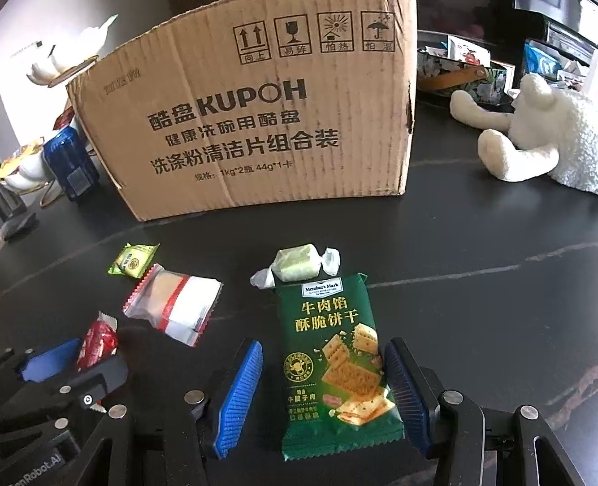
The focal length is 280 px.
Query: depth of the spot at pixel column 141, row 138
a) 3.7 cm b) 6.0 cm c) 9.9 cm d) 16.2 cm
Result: d) 16.2 cm
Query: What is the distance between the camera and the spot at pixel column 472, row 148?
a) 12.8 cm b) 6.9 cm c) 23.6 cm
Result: c) 23.6 cm
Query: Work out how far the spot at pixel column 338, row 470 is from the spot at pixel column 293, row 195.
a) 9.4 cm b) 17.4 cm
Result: b) 17.4 cm
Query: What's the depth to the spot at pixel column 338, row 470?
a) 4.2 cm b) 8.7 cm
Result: b) 8.7 cm
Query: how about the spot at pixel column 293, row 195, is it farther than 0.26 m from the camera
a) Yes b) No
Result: b) No
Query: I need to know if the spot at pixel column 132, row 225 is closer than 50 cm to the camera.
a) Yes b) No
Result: a) Yes
